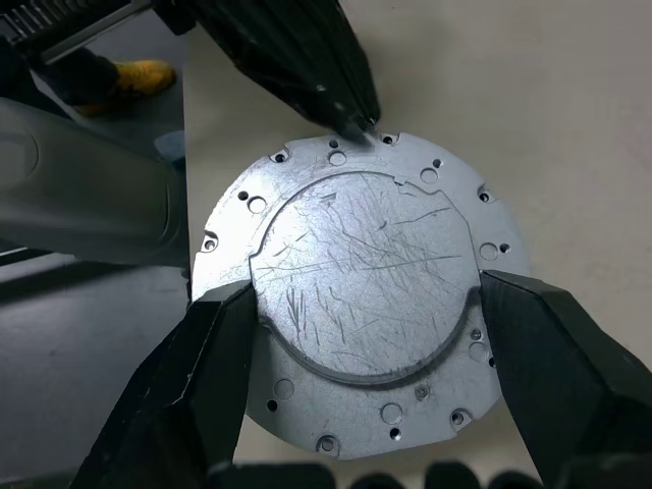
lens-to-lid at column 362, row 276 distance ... 10 cm
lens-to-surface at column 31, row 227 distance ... 25 cm
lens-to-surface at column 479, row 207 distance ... 11 cm
